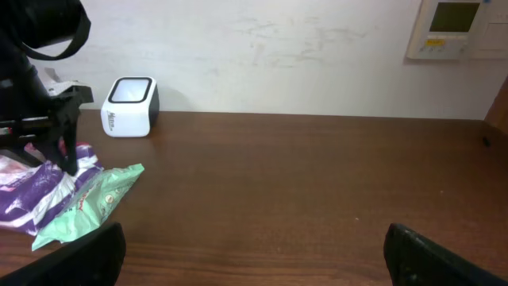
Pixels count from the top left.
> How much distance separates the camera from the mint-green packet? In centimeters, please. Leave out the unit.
28.1
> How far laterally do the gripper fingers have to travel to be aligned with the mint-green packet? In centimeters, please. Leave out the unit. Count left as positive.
+18.9
